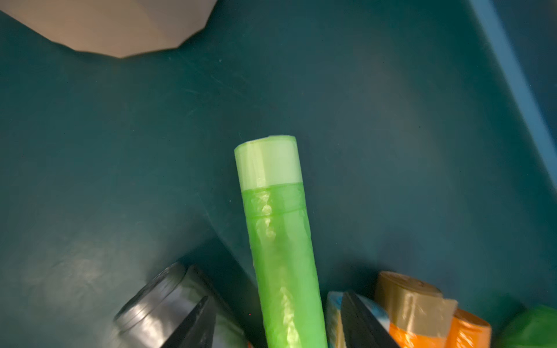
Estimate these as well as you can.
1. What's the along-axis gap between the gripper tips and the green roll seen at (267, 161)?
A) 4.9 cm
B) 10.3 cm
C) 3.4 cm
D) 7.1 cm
A
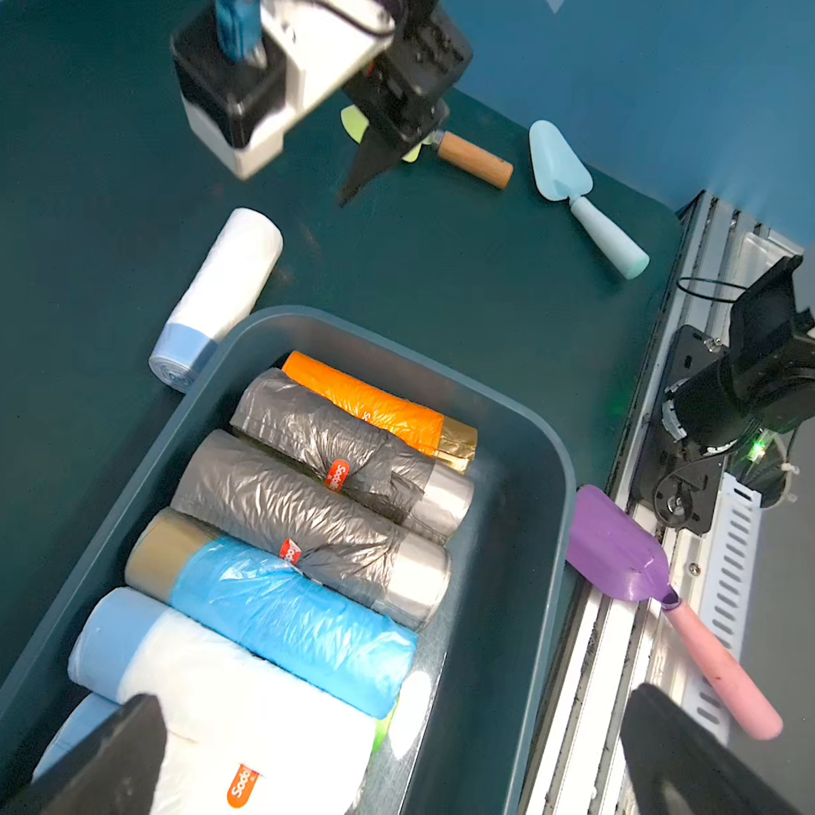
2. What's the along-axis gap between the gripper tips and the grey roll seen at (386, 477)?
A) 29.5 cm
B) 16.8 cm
B
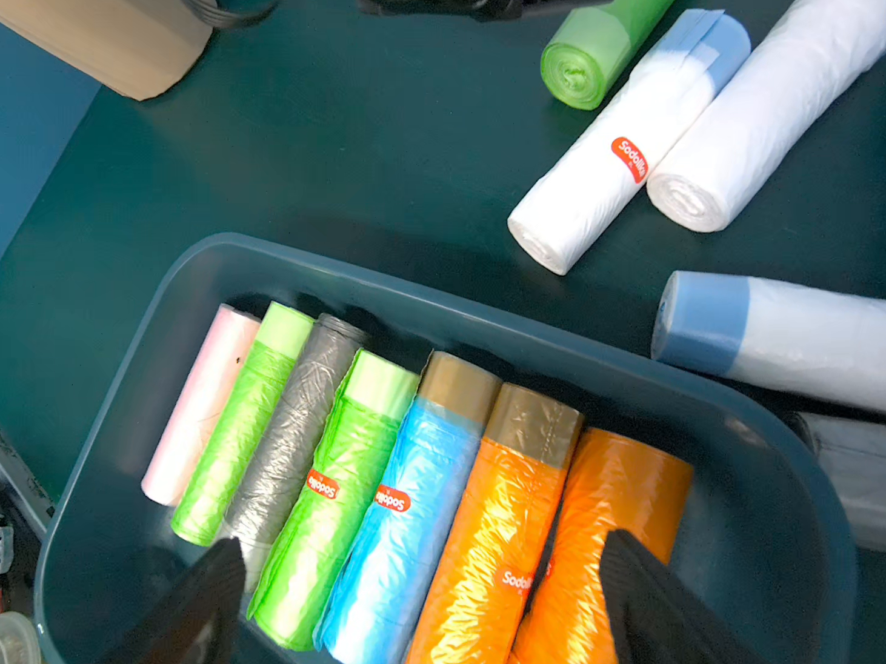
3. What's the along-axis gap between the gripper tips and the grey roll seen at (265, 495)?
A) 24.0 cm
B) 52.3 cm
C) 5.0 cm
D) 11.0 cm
D
